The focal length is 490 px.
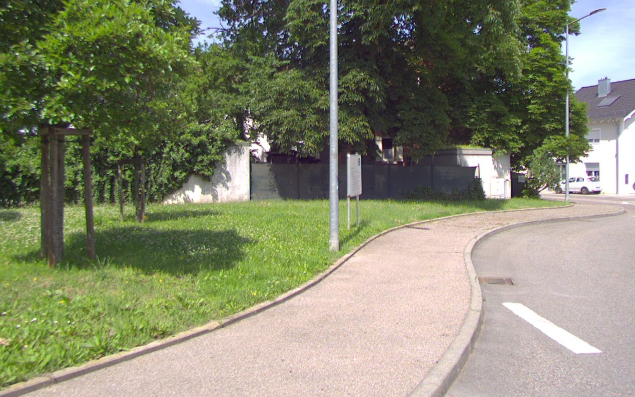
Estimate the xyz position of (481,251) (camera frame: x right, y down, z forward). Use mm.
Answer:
(3237, 993, 9925)

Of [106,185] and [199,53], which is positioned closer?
[199,53]

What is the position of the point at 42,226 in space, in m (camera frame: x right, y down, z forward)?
(-5.09, 0.49, 8.96)

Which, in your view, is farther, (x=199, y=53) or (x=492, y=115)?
(x=492, y=115)

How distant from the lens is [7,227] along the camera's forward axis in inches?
339

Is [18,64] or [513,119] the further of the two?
[513,119]

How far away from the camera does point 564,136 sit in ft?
76.8

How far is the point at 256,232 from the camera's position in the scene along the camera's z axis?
366 inches

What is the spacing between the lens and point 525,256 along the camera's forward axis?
30.2 feet

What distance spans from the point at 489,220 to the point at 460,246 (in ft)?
18.1

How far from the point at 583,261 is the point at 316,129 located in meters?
10.7

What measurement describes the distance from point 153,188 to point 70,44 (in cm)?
1363

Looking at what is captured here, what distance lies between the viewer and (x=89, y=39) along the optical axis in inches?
175

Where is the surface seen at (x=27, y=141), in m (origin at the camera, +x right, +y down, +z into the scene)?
(-3.14, -0.60, 5.19)

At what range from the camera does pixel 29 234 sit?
8.00 m

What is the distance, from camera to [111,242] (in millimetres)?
7529

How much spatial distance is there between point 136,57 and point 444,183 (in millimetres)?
18138

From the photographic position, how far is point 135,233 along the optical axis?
8.51 metres

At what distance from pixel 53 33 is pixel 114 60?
1.97ft

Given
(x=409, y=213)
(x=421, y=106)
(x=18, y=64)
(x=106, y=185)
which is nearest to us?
(x=18, y=64)

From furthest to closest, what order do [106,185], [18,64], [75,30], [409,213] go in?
1. [106,185]
2. [409,213]
3. [18,64]
4. [75,30]

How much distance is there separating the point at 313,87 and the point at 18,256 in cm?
1311

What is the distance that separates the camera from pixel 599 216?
59.6ft
